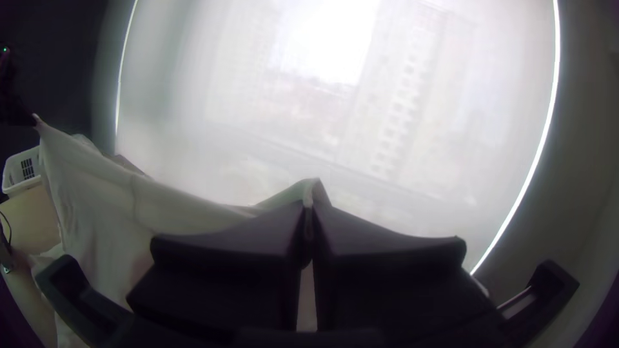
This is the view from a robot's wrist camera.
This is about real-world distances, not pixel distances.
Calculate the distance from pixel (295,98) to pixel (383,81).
18.6 centimetres.
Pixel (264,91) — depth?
46.8 centimetres.
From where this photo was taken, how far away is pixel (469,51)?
35.0 centimetres.
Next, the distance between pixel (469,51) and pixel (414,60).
13.9 centimetres.
